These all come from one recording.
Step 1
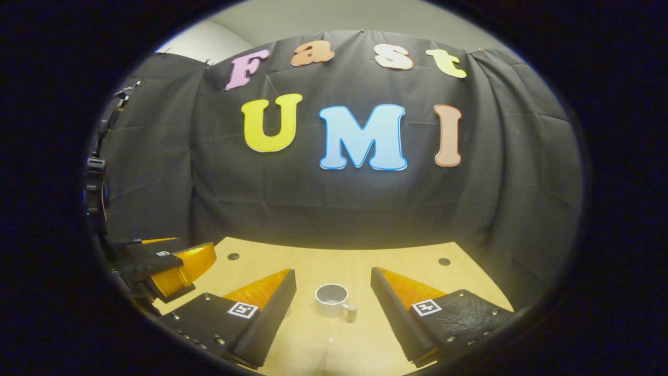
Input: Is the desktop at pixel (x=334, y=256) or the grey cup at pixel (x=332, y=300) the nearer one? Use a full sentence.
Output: Between the desktop at pixel (x=334, y=256) and the grey cup at pixel (x=332, y=300), the one more in the foreground is the grey cup.
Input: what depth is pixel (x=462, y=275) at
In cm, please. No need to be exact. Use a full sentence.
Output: The distance between the lens and pixel (x=462, y=275) is 40 cm.
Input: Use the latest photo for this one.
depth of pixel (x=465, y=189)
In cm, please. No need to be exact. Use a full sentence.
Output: Pixel (x=465, y=189) has a depth from the camera of 60 cm.
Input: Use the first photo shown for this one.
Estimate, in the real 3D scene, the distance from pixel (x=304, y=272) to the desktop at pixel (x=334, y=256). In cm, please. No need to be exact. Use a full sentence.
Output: The distance from pixel (x=304, y=272) to the desktop at pixel (x=334, y=256) is 14 cm.
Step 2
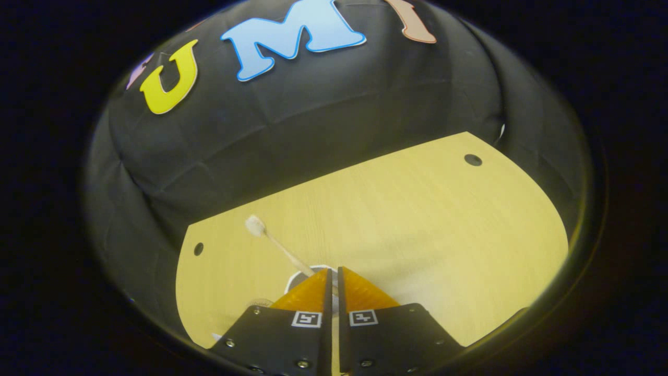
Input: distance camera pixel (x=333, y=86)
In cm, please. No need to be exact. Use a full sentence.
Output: Pixel (x=333, y=86) lies at roughly 34 cm from the camera.
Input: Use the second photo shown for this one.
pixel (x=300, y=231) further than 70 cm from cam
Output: No
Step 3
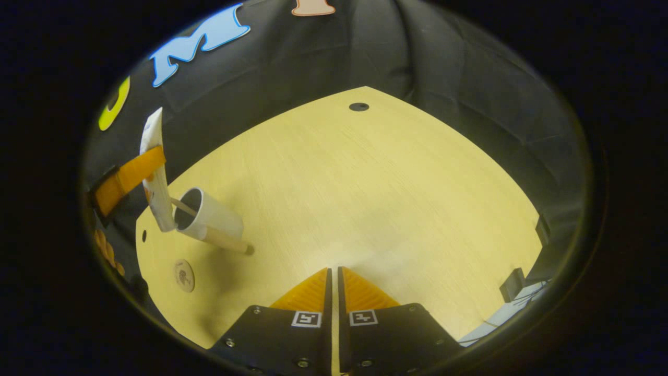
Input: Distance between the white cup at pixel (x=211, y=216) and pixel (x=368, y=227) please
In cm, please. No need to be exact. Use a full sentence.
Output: The vector from the white cup at pixel (x=211, y=216) to pixel (x=368, y=227) has a length of 20 cm.
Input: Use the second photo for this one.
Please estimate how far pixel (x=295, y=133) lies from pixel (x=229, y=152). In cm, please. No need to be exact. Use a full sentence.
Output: A string stretched from pixel (x=295, y=133) to pixel (x=229, y=152) would measure 22 cm.
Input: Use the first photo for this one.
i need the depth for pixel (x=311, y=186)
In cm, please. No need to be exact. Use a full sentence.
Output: Pixel (x=311, y=186) has a depth from the camera of 72 cm.
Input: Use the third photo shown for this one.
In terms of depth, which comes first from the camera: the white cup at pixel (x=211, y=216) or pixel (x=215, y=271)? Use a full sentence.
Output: Depth-wise, of the white cup at pixel (x=211, y=216) and pixel (x=215, y=271), the nearer is the white cup at pixel (x=211, y=216).
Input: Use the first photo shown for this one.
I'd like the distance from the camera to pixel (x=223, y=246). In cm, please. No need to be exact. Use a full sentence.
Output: Measured from the camera, pixel (x=223, y=246) is 66 cm away.
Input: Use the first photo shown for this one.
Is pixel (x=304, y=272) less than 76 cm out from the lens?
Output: Yes
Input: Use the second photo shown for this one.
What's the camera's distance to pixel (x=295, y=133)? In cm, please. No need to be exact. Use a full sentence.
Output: Along the camera's viewing axis, pixel (x=295, y=133) is 43 cm out.
